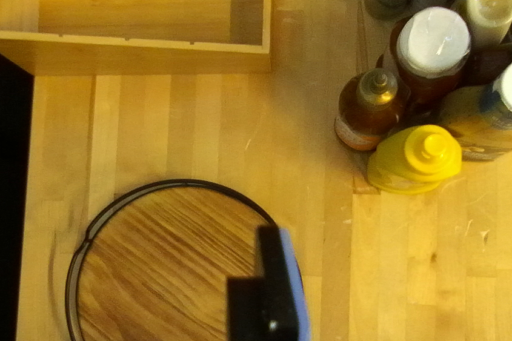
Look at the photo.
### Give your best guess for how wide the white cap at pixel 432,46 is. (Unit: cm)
approx. 5.3 centimeters

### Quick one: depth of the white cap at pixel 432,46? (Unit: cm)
approx. 51.1 centimeters

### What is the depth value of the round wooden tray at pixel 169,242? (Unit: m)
approx. 0.654 meters

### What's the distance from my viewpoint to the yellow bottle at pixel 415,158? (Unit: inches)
approx. 20.3 inches

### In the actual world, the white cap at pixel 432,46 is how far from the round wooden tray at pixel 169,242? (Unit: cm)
approx. 31.0 centimeters

